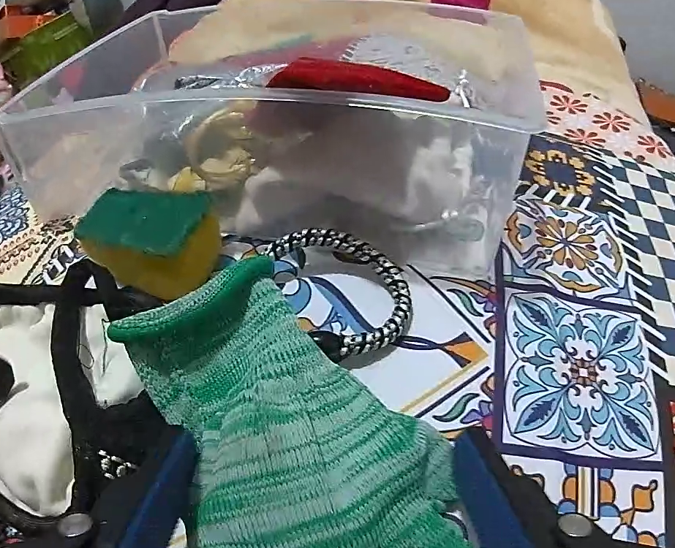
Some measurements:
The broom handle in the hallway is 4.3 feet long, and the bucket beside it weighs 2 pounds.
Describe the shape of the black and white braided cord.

It is curved into an open loop.

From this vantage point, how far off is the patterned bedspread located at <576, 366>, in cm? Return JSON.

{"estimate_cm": 14.7}

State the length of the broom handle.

The broom handle is 4.3 feet long.

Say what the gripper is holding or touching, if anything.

The gripper appears to have a green knitted item between its jaws.

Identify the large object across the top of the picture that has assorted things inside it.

It is a clear plastic container.

